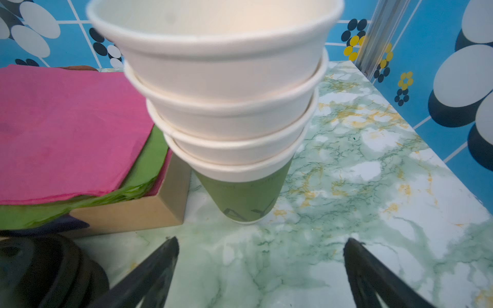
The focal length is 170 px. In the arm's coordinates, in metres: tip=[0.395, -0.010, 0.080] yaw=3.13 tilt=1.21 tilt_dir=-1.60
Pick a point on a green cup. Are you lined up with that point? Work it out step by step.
Green cup: pixel (245, 200)
Going straight down, the gripper lands at: (256, 271)
Error right in the picture ~ -0.008 m
Error up in the picture ~ 0.027 m
Picture right, in the arm's axes = (cos(yaw), sin(yaw)) = (cos(3.13), sin(3.13)) = (-1.000, 0.012)
Picture up, in the arm's axes = (-sin(yaw), cos(yaw)) = (-0.012, -1.000)
Move = error right * picture right + error up * picture up = -0.008 * (-1.000, 0.012) + 0.027 * (-0.012, -1.000) = (0.008, -0.027) m
Goal = tip + move = (0.395, -0.010) + (0.008, -0.027) = (0.403, -0.037) m
Length of the move = sqrt(0.008**2 + (-0.027)**2) = 0.028 m
Lined up (within 0.02 m)? 0.028 >= 0.02, so no
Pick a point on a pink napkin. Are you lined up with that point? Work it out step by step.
Pink napkin: pixel (76, 122)
Going straight down, the gripper lands at: (256, 271)
Error right in the picture ~ -0.185 m
Error up in the picture ~ 0.113 m
Picture right, in the arm's axes = (cos(yaw), sin(yaw)) = (cos(3.13), sin(3.13)) = (-1.000, 0.012)
Picture up, in the arm's axes = (-sin(yaw), cos(yaw)) = (-0.012, -1.000)
Move = error right * picture right + error up * picture up = -0.185 * (-1.000, 0.012) + 0.113 * (-0.012, -1.000) = (0.184, -0.115) m
Goal = tip + move = (0.395, -0.010) + (0.184, -0.115) = (0.579, -0.125) m
Length of the move = sqrt(0.184**2 + (-0.115)**2) = 0.217 m
Lined up (within 0.02 m)? 0.217 >= 0.02, so no
